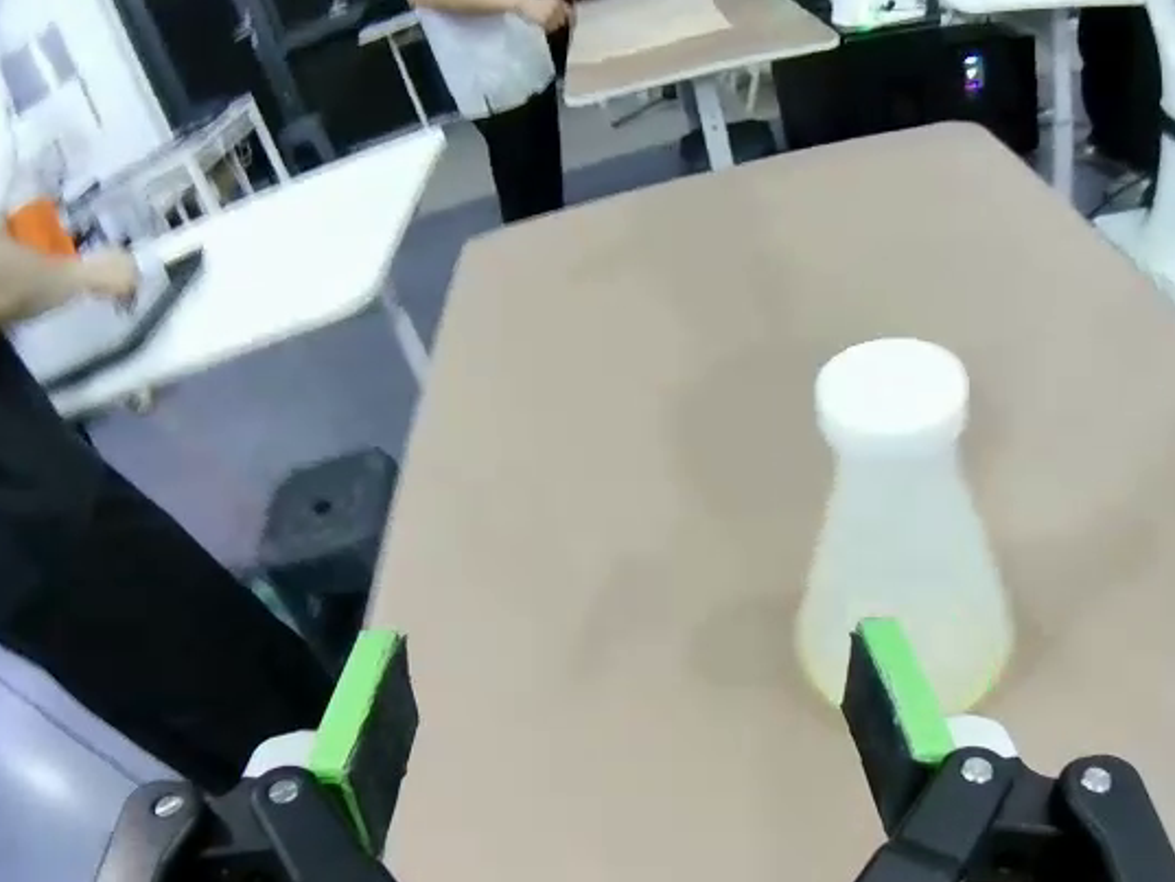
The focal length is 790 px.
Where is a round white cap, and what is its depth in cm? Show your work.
Position in the image: (891, 395)
Edge pixels: (817, 396), (968, 396)
Span in the image = 968 − 817 = 151 px
Physical span ≈ 5.2 cm
Depth = focal length × physical span / span in the image = 790 × 5.2 / 151 = 27.2 cm
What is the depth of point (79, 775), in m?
1.612
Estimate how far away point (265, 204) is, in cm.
128.2
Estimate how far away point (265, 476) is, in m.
2.374
